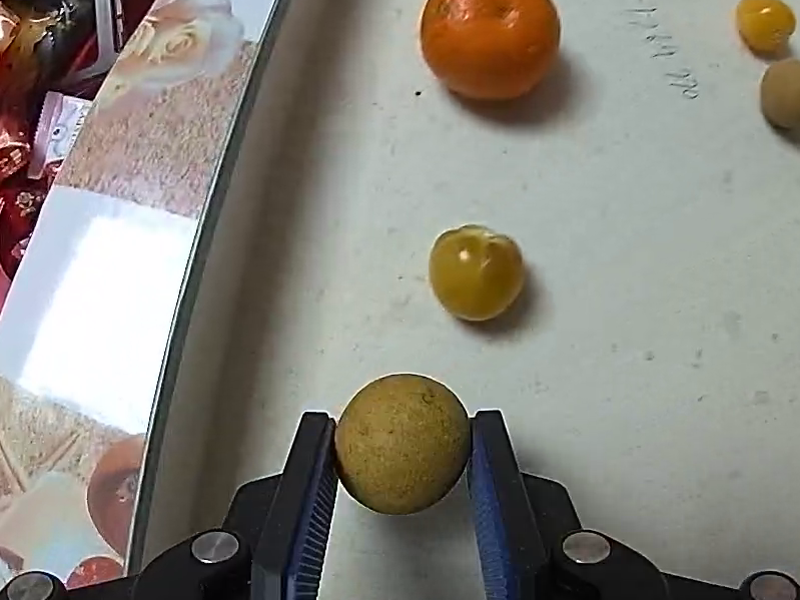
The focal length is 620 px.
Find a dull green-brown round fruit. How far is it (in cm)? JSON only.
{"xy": [405, 429], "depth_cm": 10.6}
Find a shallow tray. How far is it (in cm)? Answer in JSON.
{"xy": [677, 366], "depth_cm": 15.2}
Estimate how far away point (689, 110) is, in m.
0.177
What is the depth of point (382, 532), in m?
0.140
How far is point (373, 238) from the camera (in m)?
0.163
